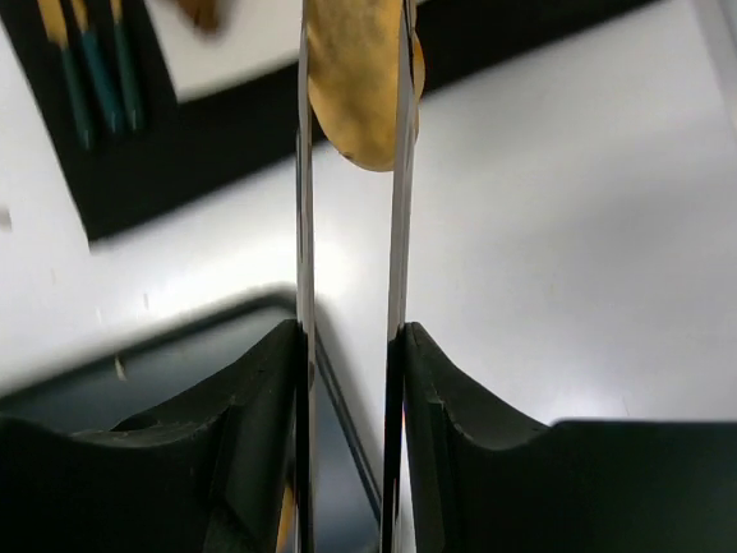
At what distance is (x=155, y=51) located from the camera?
37.3 cm

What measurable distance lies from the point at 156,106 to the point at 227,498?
14.54 inches

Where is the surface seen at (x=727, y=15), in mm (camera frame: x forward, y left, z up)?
(334, -244, 177)

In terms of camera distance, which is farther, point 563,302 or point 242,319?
point 242,319

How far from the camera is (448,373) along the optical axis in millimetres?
102

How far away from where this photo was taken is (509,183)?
35.9 centimetres

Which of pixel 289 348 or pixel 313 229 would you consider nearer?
pixel 289 348

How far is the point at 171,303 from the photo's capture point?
0.40m

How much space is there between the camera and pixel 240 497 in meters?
0.08

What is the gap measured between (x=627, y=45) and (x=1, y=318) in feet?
1.74

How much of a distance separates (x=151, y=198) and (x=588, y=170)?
32.2 centimetres

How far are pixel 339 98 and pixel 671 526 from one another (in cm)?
19.8

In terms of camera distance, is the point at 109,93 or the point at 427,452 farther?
the point at 109,93

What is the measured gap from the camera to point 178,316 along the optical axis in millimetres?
397

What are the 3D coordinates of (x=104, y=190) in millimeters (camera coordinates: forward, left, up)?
(384, 204, 66)

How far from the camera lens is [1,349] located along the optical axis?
0.42 meters

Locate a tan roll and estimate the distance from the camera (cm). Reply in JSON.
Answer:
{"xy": [357, 101], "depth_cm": 20.5}

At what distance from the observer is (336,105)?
0.677 ft
